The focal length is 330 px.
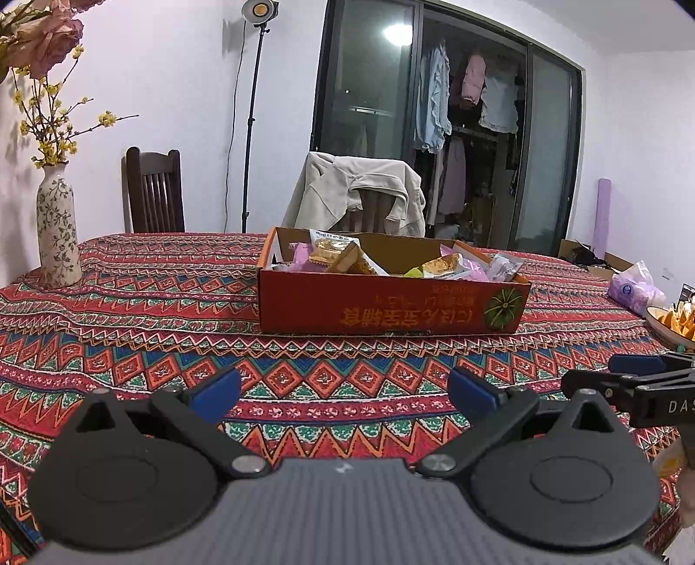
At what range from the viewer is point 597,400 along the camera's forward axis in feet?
0.238

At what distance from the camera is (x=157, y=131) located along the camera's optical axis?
2.874ft

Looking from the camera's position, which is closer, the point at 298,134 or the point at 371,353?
the point at 371,353

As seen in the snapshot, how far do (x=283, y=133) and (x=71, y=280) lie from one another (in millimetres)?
1675

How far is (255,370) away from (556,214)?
3013 mm

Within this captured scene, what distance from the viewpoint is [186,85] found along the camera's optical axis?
1019mm

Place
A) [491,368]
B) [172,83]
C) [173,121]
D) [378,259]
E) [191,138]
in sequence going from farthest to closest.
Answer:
[191,138] → [173,121] → [172,83] → [378,259] → [491,368]

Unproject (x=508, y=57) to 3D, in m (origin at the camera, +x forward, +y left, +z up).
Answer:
(2.161, -1.524, 2.162)

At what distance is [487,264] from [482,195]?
3866 millimetres

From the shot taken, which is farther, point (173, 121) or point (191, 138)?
point (191, 138)

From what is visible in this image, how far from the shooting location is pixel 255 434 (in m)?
0.201

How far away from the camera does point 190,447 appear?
0.214 ft

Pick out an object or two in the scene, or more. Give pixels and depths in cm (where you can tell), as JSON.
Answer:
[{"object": "table", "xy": [130, 313], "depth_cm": 32.9}, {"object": "bowl", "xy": [669, 326]}, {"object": "orange cardboard box", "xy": [391, 304], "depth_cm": 33.9}, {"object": "flowered vase", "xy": [57, 230]}]

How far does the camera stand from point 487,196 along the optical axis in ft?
12.399

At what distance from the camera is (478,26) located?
5.838ft

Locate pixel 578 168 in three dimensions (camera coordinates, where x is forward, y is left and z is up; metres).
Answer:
(2.172, -2.065, 1.066)

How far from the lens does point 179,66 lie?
0.908m

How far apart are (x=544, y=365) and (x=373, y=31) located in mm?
2338
